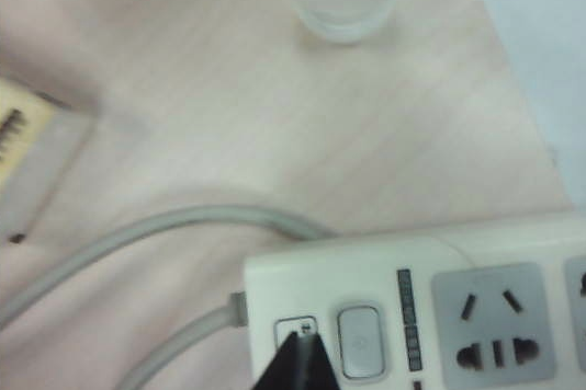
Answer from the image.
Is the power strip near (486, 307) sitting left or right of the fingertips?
right

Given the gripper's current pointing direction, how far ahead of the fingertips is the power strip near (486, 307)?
4.4 cm

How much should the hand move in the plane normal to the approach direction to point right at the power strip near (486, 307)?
4.9 cm to the right; 3.7 cm down

